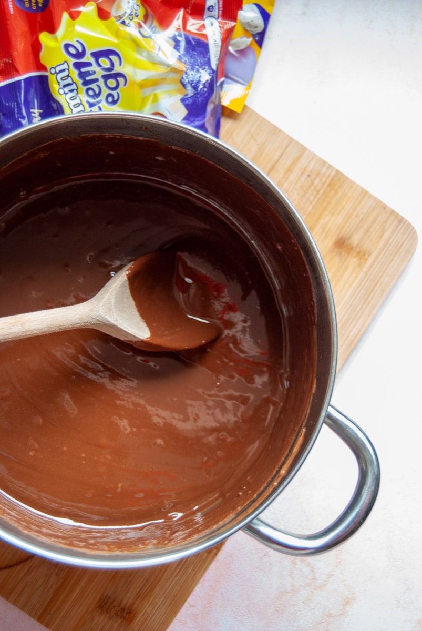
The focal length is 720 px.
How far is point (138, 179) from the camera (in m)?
0.409
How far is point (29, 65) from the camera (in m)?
0.424
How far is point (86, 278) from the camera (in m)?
0.409
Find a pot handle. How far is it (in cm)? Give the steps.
Pixel: (349, 511)
Edges: (292, 555), (371, 444)
Size in pixels = sqrt((371 - 292)^2 + (555 - 444)^2) = 136 px
Actual size: about 6.9 cm
Distance = focal length * actual size / size in pixels = 720 * 6.9 / 136 = 36.5 cm
